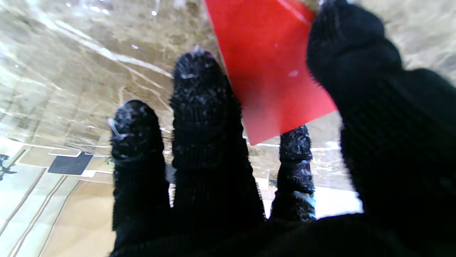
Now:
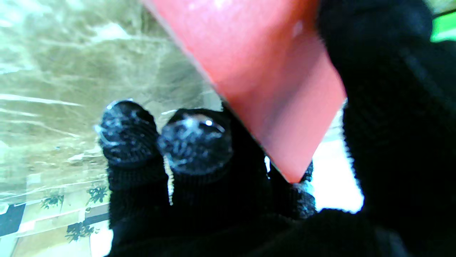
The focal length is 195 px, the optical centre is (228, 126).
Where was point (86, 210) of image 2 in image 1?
hidden
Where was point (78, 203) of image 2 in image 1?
hidden
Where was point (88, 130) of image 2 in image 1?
hidden
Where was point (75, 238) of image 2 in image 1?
hidden
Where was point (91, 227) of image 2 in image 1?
hidden
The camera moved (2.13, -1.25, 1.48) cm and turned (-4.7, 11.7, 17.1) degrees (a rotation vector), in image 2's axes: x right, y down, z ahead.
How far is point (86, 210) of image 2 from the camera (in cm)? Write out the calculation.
Same point in image 1: hidden, so can't triangulate
Depth by eye ≈ 31.8 cm
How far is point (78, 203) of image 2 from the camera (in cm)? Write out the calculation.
Same point in image 1: hidden, so can't triangulate
Depth by eye ≈ 32.3 cm
